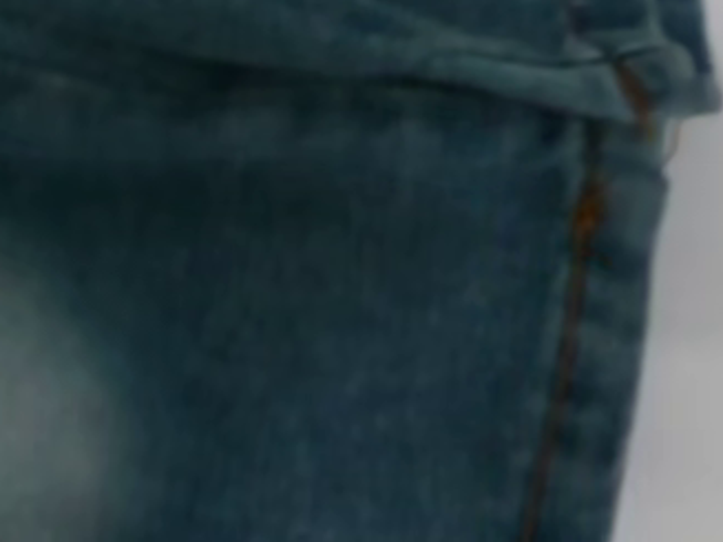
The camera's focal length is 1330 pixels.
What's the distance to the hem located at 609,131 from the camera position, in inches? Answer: 9.2 inches
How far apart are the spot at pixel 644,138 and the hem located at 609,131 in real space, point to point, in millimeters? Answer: 6 millimeters
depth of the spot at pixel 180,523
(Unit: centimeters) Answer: 22.2 centimeters
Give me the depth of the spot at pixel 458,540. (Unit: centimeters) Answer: 22.5 centimeters
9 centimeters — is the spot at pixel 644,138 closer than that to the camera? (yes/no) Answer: no
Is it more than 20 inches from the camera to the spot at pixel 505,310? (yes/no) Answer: no
